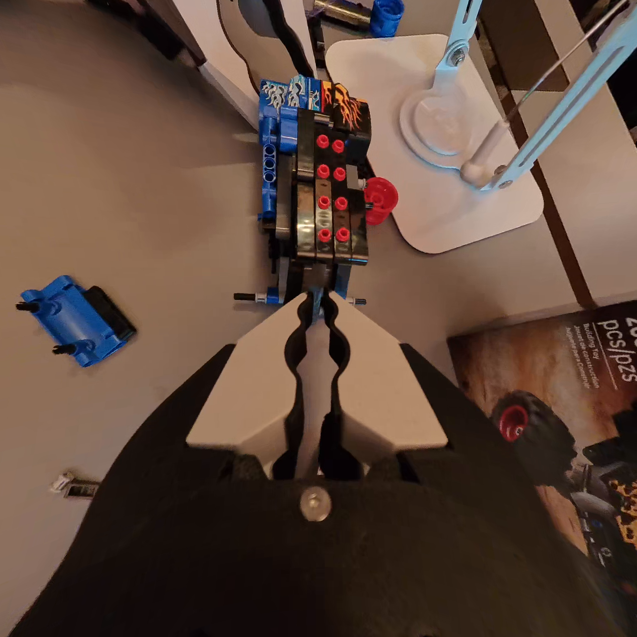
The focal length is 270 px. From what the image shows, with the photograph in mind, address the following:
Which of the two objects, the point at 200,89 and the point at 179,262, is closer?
the point at 179,262

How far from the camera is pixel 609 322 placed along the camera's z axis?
116 mm

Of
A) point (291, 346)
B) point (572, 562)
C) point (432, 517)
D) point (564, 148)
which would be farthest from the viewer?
point (564, 148)

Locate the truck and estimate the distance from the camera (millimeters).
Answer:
(324, 193), 135 millimeters

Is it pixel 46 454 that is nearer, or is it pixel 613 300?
pixel 46 454

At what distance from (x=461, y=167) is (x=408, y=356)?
9.65 inches

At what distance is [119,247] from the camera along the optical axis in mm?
184

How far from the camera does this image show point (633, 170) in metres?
0.312

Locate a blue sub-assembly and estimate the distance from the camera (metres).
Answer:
[76,320], 0.166 metres

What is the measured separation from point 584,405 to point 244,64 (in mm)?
277

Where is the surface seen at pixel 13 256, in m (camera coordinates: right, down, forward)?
(-0.194, -0.039, 0.170)

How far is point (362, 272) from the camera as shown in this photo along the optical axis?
0.218 meters

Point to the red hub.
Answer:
(379, 201)

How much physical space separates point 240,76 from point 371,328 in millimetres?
193

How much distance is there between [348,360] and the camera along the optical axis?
8.8 cm

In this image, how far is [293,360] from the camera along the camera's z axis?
0.318 feet

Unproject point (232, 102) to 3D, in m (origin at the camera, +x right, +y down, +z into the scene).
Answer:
(-0.061, -0.151, 0.187)

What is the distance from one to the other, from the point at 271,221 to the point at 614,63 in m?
0.192

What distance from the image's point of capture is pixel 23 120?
7.37 inches

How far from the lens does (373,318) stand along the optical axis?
21.1cm
